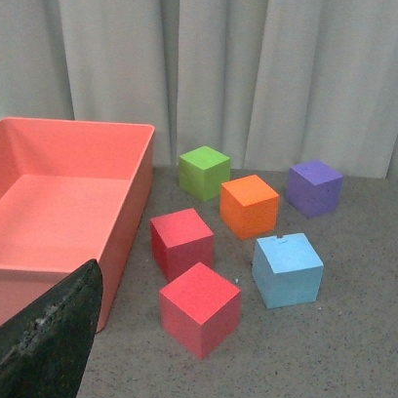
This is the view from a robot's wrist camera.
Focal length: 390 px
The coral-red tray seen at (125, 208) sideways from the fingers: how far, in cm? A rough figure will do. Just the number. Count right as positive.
-13
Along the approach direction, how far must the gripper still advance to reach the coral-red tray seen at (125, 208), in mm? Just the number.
311
